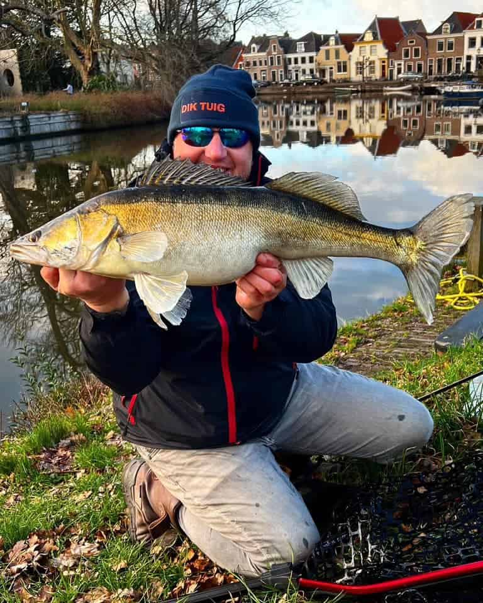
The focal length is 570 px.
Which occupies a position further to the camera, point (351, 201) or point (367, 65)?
point (367, 65)

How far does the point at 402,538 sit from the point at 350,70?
83.7m

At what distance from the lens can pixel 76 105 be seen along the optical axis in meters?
30.7

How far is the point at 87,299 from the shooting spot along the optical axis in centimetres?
218

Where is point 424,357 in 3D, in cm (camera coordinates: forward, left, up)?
(516, -165, -50)

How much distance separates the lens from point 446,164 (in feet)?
59.4

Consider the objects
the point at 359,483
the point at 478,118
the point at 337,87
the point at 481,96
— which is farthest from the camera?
the point at 337,87

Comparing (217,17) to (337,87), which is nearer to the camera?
(217,17)

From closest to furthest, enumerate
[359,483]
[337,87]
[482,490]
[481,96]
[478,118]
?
[482,490], [359,483], [478,118], [481,96], [337,87]

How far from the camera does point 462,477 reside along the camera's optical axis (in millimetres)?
2424

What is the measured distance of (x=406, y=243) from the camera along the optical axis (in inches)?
91.3

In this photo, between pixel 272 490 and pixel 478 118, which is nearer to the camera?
pixel 272 490

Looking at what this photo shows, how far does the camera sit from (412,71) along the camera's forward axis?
71.7 metres

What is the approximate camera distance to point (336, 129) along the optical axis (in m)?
31.4

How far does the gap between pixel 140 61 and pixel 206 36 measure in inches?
237

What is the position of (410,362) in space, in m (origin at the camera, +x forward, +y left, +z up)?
(4.73, -1.39, -0.51)

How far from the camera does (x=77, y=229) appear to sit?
198 centimetres

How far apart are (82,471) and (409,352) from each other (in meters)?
3.19

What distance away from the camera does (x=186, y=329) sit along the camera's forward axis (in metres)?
2.59

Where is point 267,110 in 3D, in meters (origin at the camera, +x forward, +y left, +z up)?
(46.16, -2.10, 15.36)

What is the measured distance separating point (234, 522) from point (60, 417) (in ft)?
9.70

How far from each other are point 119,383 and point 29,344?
5.95 meters

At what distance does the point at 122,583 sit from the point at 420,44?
255 feet
